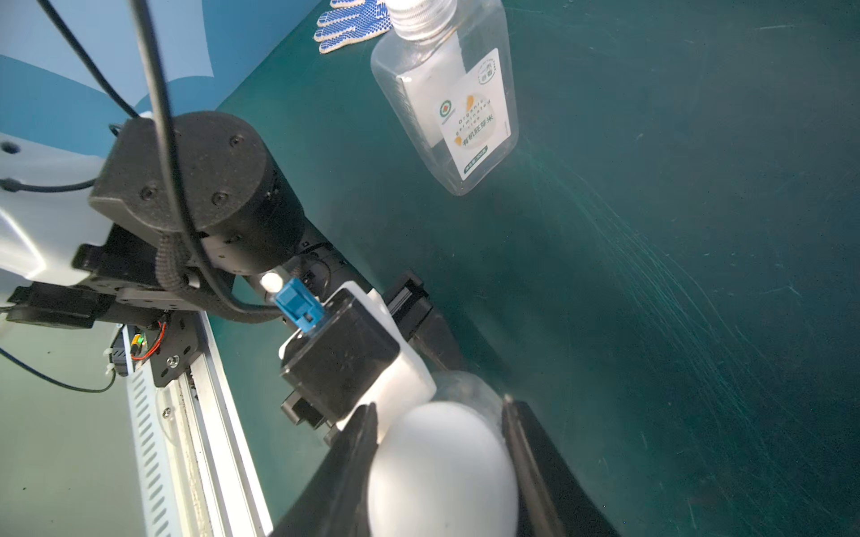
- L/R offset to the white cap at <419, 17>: 0.8 cm to the left
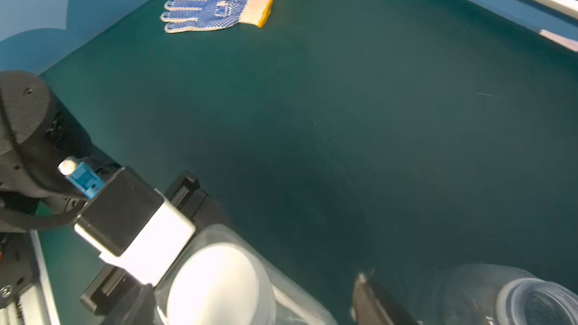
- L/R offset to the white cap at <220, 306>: 1.1 cm to the left
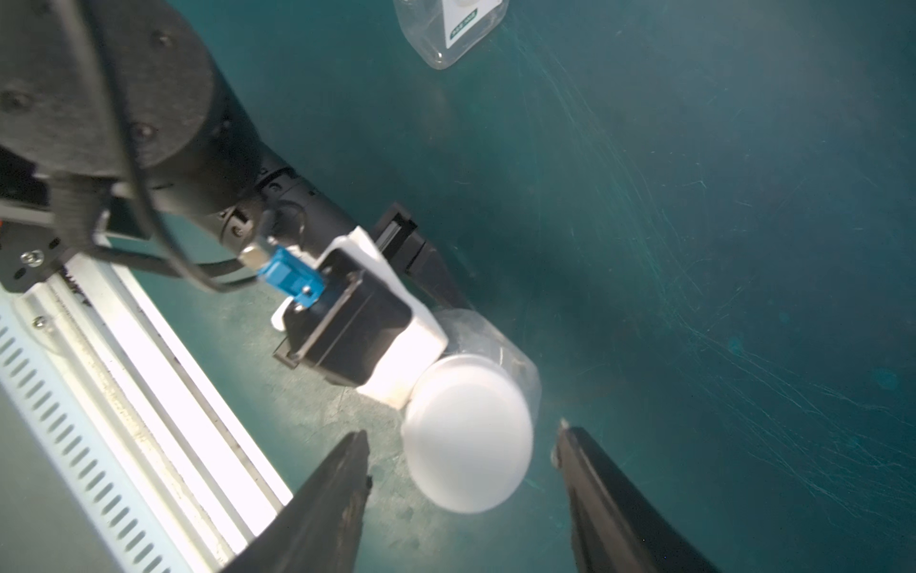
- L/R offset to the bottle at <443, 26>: 1.4 cm to the left
